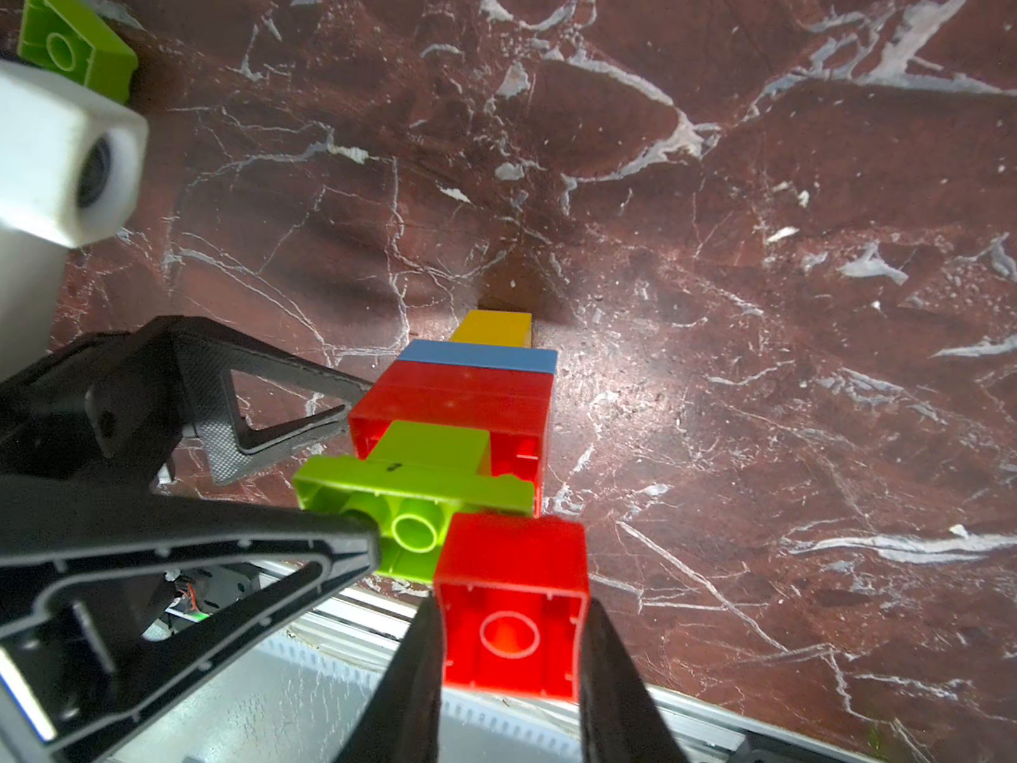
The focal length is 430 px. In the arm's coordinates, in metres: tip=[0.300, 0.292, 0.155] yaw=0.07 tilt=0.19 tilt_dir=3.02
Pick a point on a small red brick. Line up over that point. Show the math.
Small red brick: at (511, 608)
Spot straight below the gripper: (511, 618)
Offset right in the image ≈ 0.000 m
Offset up in the image ≈ 0.004 m
Image right, in the arm's axes = (cos(yaw), sin(yaw)) = (cos(0.07), sin(0.07)) = (0.998, 0.070)
Image up, in the arm's axes = (-sin(yaw), cos(yaw)) = (-0.070, 0.998)
Move = offset right × image right + offset up × image up = 0.000 × (0.998, 0.070) + 0.004 × (-0.070, 0.998) = (0.000, 0.004) m
Goal = tip + move = (0.300, 0.292) + (0.000, 0.004) = (0.300, 0.296) m
Distance to move = √(0.000² + 0.004²) = 0.004 m
Lined up before moving (within 0.02 m)? 0.004 < 0.02, so yes
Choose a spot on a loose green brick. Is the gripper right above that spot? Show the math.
Loose green brick: at (72, 50)
Spot straight below the gripper: (511, 618)
Offset right in the image ≈ -0.222 m
Offset up in the image ≈ 0.127 m
Image right, in the arm's axes = (cos(yaw), sin(yaw)) = (cos(0.07), sin(0.07)) = (0.998, 0.070)
Image up, in the arm's axes = (-sin(yaw), cos(yaw)) = (-0.070, 0.998)
Move = offset right × image right + offset up × image up = -0.222 × (0.998, 0.070) + 0.127 × (-0.070, 0.998) = (-0.230, 0.111) m
Goal = tip + move = (0.300, 0.292) + (-0.230, 0.111) = (0.070, 0.403) m
Distance to move = √((-0.230)² + 0.111²) = 0.255 m
Lined up (within 0.02 m)? 0.255 ≥ 0.02, so no
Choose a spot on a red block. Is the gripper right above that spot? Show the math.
Red block: at (461, 409)
Spot straight below the gripper: (511, 618)
Offset right in the image ≈ -0.027 m
Offset up in the image ≈ 0.018 m
Image right, in the arm's axes = (cos(yaw), sin(yaw)) = (cos(0.07), sin(0.07)) = (0.998, 0.070)
Image up, in the arm's axes = (-sin(yaw), cos(yaw)) = (-0.070, 0.998)
Move = offset right × image right + offset up × image up = -0.027 × (0.998, 0.070) + 0.018 × (-0.070, 0.998) = (-0.028, 0.016) m
Goal = tip + move = (0.300, 0.292) + (-0.028, 0.016) = (0.272, 0.308) m
Distance to move = √((-0.028)² + 0.016²) = 0.032 m
Lined up (within 0.02 m)? 0.032 ≥ 0.02, so no
